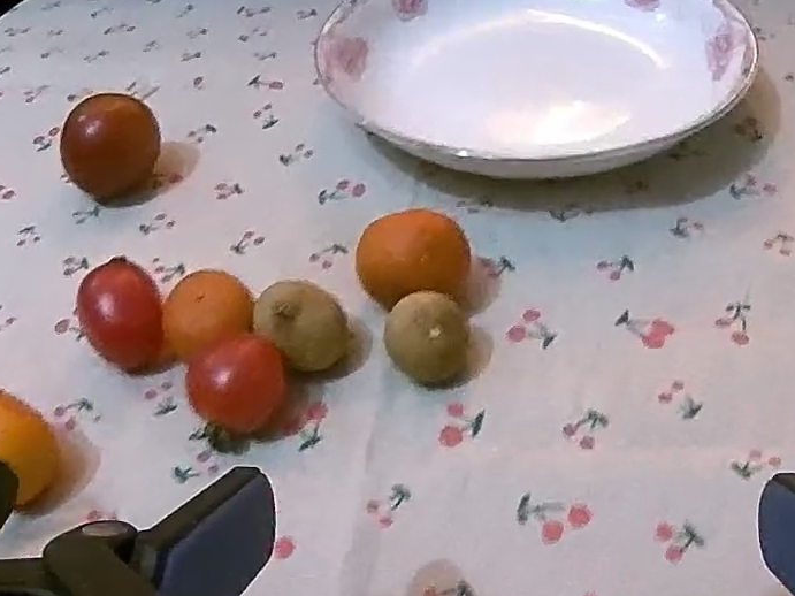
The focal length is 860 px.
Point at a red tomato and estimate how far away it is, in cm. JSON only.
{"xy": [120, 303], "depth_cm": 24.5}
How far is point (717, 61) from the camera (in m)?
0.351
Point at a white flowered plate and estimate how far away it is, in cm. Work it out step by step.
Location: (484, 59)
Endpoints: (316, 63), (756, 63)
Apparent size = 756 − 316 = 440 px
Real size ≈ 17.7 cm
Depth = focal length × real size ÷ apparent size = 860 × 17.7 ÷ 440 = 34.6 cm
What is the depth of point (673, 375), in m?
0.255
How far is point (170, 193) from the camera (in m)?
0.322
